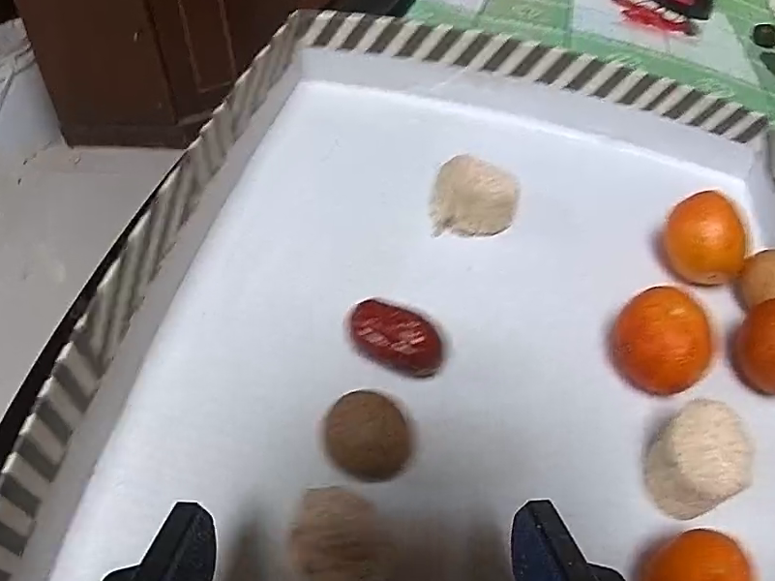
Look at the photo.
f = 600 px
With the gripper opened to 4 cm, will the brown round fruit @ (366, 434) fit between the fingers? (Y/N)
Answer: Y
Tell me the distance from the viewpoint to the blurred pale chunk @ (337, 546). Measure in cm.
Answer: Close to 12.5 cm.
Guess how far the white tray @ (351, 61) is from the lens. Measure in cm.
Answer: Estimated at 24.2 cm.
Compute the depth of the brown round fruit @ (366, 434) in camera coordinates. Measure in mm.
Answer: About 143 mm.
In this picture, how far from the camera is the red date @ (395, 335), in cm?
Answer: The red date @ (395, 335) sits about 16.1 cm away.
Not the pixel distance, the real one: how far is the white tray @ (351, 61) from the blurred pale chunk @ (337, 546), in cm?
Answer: About 20.8 cm apart.
